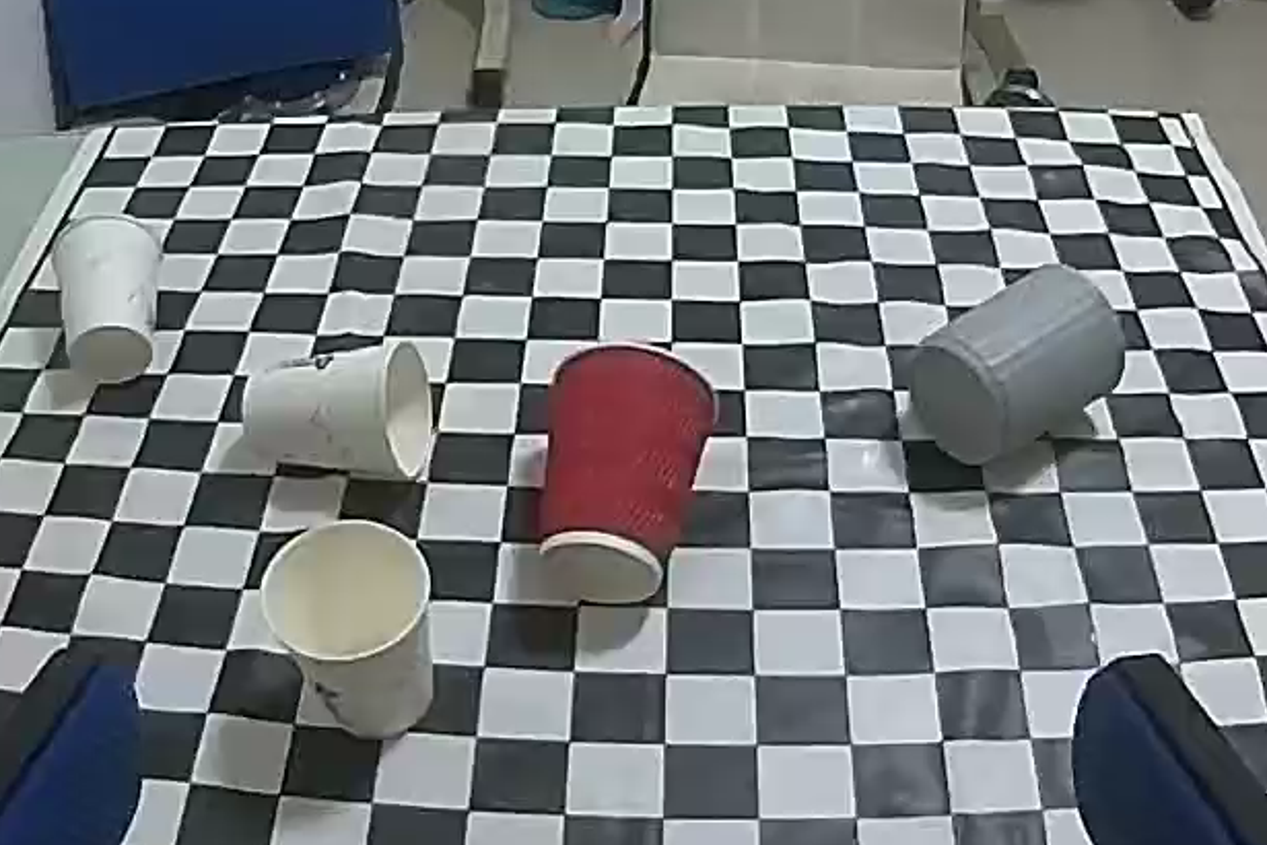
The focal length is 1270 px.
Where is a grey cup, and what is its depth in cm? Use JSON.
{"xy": [1020, 363], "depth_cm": 65.9}
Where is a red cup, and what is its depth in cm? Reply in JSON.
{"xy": [631, 419], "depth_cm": 62.9}
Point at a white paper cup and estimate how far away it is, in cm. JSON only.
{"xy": [104, 262], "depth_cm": 75.1}
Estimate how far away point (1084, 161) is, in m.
0.924
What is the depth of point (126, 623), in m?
0.619
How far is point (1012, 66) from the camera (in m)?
2.326
